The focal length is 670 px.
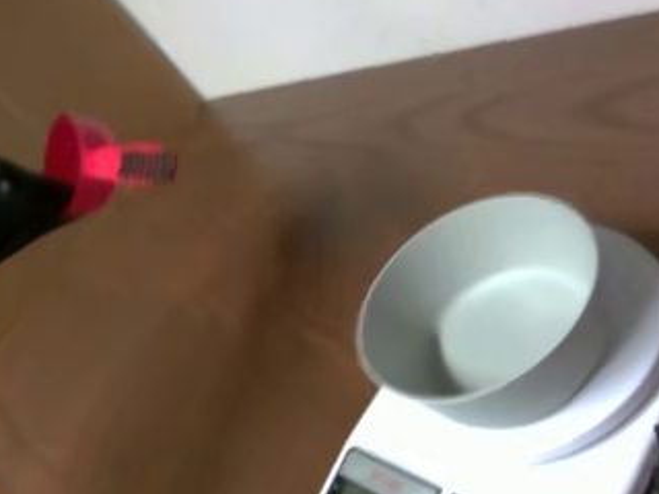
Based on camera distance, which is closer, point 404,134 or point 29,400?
point 404,134

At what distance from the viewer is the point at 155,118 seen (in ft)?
3.453

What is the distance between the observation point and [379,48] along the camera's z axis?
2.439 feet

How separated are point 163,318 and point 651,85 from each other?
0.466 metres

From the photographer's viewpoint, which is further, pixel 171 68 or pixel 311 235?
pixel 171 68

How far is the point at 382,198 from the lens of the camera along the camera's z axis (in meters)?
0.569

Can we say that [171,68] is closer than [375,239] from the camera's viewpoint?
No

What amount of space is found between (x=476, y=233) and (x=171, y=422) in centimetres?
30.5

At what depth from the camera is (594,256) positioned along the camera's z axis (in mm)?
279

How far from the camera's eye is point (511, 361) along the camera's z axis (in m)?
0.326

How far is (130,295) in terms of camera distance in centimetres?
74.1

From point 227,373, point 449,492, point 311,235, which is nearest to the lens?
point 449,492

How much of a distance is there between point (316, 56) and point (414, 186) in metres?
0.334

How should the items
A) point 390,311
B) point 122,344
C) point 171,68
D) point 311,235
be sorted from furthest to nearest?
1. point 171,68
2. point 122,344
3. point 311,235
4. point 390,311

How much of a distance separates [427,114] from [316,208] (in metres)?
0.134

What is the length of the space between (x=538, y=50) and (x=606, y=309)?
0.359 metres

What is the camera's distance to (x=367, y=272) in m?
0.510

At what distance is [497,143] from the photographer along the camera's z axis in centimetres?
52.8

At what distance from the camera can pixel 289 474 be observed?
416mm

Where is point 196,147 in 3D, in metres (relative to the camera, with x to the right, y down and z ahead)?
(-0.190, -0.142, 0.953)

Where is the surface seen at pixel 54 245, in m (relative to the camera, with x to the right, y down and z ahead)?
(-0.399, -0.001, 0.953)

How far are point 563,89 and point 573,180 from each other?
0.357 feet

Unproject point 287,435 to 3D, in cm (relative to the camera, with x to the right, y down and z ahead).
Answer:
(-2.8, 12.6, 44.1)
